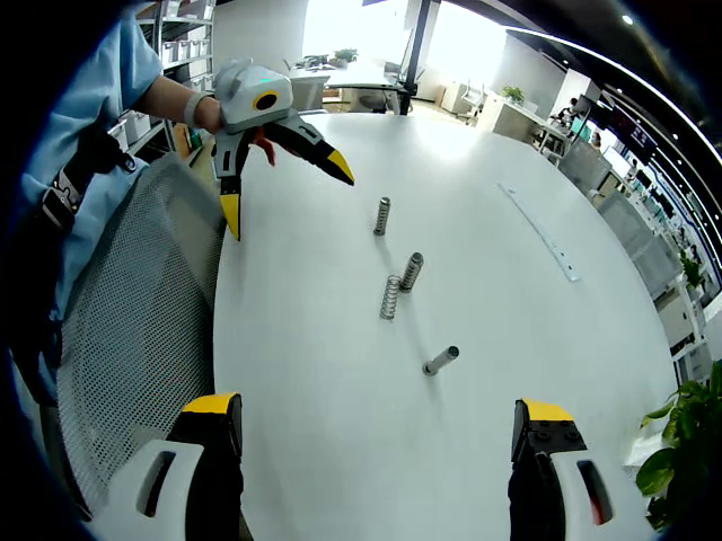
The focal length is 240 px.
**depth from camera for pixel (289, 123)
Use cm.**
22.4cm

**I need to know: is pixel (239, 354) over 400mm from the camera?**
no

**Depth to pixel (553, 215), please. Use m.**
0.463m

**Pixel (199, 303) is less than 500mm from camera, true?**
yes

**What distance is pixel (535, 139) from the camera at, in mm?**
2762mm

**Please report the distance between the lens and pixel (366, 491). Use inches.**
6.4in

